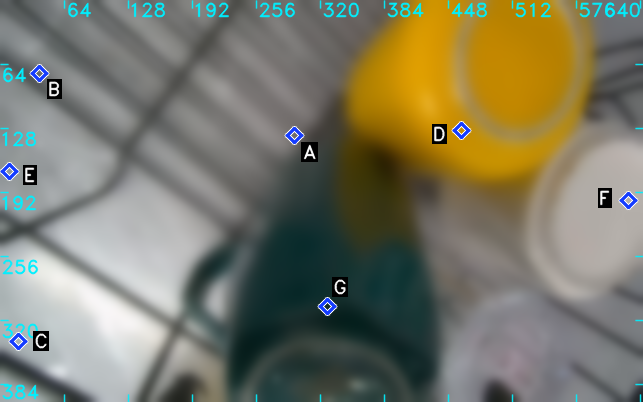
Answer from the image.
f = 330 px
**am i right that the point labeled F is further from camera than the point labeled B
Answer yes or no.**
no

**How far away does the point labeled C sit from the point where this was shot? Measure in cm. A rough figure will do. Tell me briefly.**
The point labeled C sits about 22 centimetres away.

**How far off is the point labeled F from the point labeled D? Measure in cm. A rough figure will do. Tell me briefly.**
Around 11 centimetres, point to point.

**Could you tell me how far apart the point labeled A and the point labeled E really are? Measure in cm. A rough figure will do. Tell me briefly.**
About 17 centimetres apart.

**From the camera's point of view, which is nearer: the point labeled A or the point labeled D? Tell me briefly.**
That's the point labeled D.

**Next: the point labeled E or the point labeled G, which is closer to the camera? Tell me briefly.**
The point labeled G is nearer.

